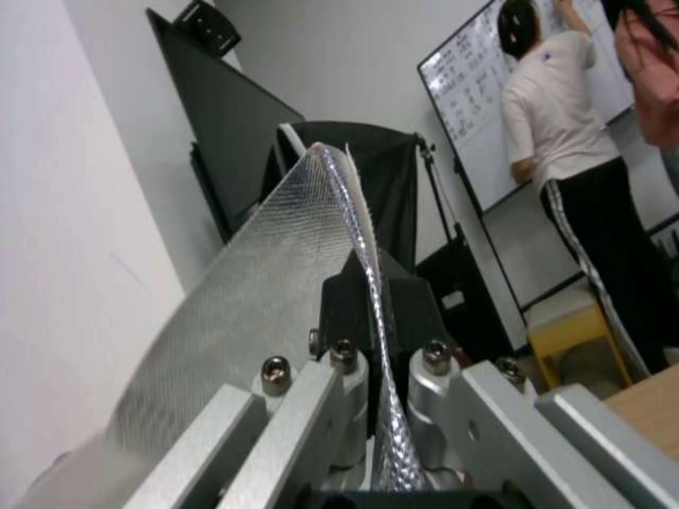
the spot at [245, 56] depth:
2.94 metres.
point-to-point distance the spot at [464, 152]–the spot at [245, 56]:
1.94 metres.
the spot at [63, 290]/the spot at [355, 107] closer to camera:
The spot at [63, 290].
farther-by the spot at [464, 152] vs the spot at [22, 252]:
1.31 metres.
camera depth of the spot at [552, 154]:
1.62 metres.
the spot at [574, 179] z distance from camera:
1.64 metres.
